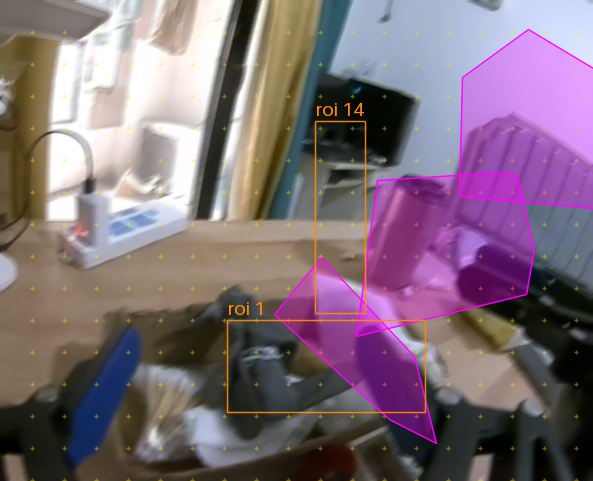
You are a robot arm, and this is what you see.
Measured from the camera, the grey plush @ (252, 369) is 19 centimeters away.
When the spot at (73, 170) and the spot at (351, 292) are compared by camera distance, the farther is the spot at (73, 170).
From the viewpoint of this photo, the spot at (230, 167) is 135 centimeters away.
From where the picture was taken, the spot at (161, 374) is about 20 centimeters away.
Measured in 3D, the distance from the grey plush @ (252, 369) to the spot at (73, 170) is 244 centimeters.
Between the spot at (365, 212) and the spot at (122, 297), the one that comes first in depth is the spot at (122, 297).
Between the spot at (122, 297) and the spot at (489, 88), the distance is 233 centimeters.
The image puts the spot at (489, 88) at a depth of 172 centimeters.
